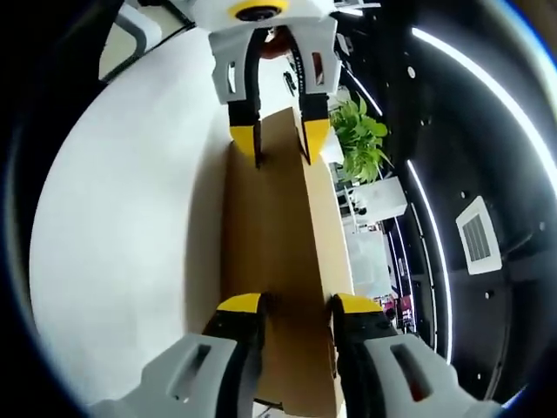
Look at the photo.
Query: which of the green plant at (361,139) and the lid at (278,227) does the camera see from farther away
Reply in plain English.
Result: Seen from the camera, of the green plant at (361,139) and the lid at (278,227) the further one is the green plant.
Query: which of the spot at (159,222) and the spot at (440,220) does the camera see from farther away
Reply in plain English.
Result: Seen from the camera, of the spot at (159,222) and the spot at (440,220) the further one is the spot at (440,220).
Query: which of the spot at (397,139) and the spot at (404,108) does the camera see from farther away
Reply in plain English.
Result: Seen from the camera, of the spot at (397,139) and the spot at (404,108) the further one is the spot at (397,139).
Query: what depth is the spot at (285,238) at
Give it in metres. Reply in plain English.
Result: Seen from the camera, the spot at (285,238) lies at a depth of 0.130 m.
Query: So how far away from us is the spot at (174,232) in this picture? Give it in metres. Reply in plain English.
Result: From the viewpoint of this photo, the spot at (174,232) is 0.126 m away.
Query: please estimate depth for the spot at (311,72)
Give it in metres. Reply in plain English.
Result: The estimated depth of the spot at (311,72) from the camera is 0.121 m.
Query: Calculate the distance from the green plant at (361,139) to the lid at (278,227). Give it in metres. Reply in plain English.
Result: Straight-line distance, the green plant at (361,139) to the lid at (278,227): 0.660 m.
